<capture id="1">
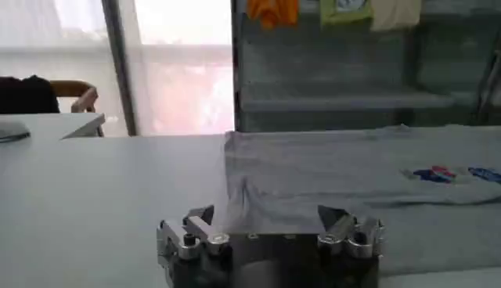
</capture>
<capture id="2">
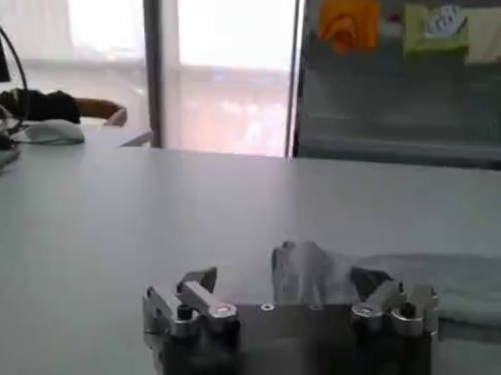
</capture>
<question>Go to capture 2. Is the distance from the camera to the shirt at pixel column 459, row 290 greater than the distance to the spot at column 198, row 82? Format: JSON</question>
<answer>{"value": false}</answer>
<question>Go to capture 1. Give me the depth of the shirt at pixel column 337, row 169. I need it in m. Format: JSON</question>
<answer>{"value_m": 0.38}</answer>
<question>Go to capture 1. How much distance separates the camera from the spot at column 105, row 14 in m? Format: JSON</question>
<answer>{"value_m": 1.42}</answer>
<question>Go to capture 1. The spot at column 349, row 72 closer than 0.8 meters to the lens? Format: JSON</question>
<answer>{"value": false}</answer>
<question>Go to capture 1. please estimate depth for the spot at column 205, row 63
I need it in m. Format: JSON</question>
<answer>{"value_m": 1.53}</answer>
